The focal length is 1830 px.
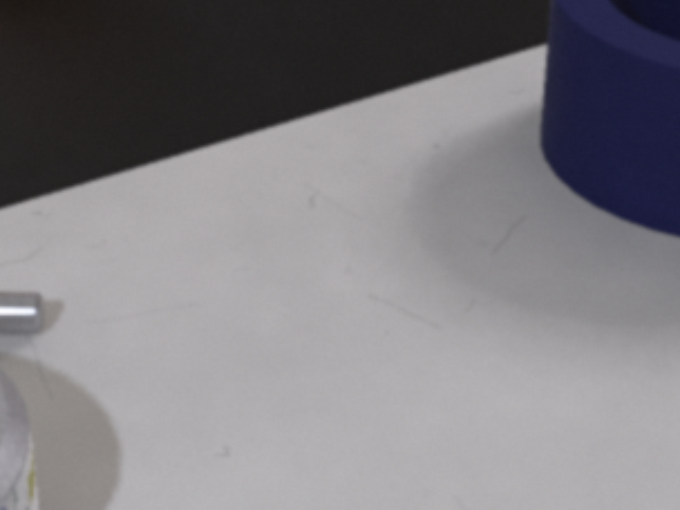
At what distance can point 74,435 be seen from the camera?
0.410m

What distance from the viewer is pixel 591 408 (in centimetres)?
42.1

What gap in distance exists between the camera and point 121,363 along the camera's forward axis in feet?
1.419

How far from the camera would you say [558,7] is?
0.489 metres

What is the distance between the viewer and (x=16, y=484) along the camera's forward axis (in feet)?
1.149

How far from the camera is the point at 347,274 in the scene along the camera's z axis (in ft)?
1.529
